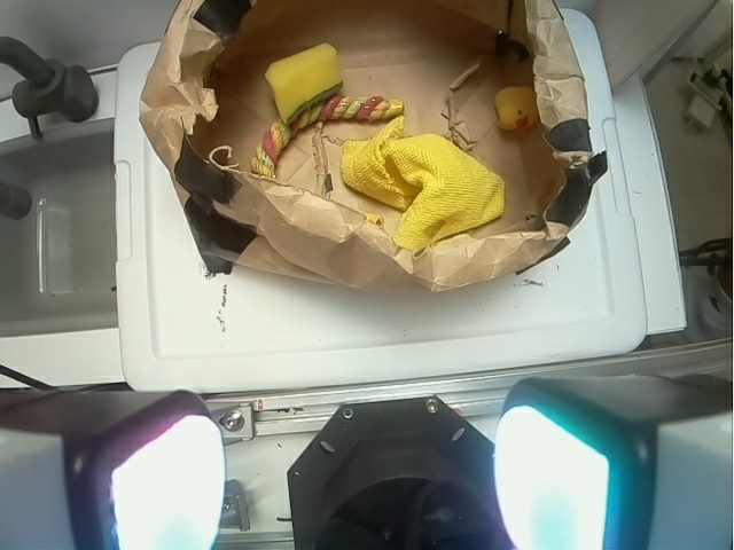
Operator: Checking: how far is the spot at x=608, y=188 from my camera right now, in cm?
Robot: That's 31.6 centimetres.
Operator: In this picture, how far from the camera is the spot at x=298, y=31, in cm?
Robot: 28.6 centimetres or so.
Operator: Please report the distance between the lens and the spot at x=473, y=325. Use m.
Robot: The camera is 0.311 metres from the spot at x=473, y=325.
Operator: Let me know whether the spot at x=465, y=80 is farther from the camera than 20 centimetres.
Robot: yes
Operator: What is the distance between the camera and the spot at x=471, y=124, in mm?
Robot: The camera is 290 millimetres from the spot at x=471, y=124.
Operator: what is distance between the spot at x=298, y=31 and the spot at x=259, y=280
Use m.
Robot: 0.200 metres or so.
